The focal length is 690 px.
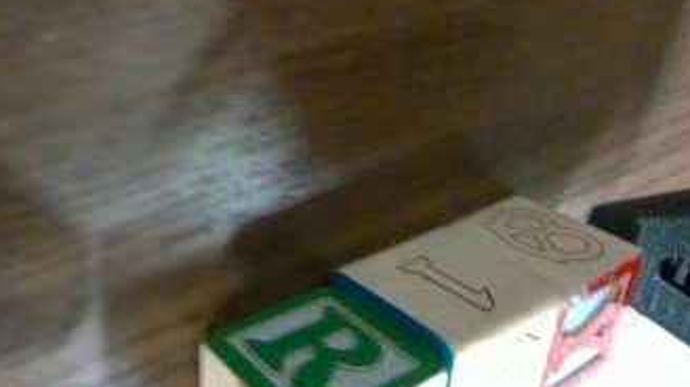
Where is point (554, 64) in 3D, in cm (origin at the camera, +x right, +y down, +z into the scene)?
(4.5, -2.8, 15.8)

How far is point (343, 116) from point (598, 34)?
0.259 feet

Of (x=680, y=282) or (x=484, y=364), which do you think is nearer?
(x=484, y=364)

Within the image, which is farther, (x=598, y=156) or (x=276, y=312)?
(x=598, y=156)

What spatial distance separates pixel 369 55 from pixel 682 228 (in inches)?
3.26

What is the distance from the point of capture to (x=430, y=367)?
4.38 inches

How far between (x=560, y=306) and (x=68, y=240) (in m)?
0.089

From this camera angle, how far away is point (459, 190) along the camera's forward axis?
15.1 cm

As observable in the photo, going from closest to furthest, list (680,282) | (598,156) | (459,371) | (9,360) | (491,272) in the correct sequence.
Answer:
(9,360) → (459,371) → (491,272) → (680,282) → (598,156)

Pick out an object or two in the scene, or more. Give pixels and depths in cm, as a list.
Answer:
- green-lettered cube [322, 362]: 11.0 cm

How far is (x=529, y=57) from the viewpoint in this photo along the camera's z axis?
151 mm

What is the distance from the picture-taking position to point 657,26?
185 millimetres

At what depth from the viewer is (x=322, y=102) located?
11.4 centimetres

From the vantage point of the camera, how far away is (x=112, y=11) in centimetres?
8.4

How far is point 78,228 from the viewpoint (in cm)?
9.1

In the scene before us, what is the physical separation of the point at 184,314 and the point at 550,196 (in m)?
0.107

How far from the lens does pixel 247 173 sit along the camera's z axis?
0.109m

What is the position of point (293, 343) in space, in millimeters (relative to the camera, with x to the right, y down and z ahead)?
(-9, 25, 114)
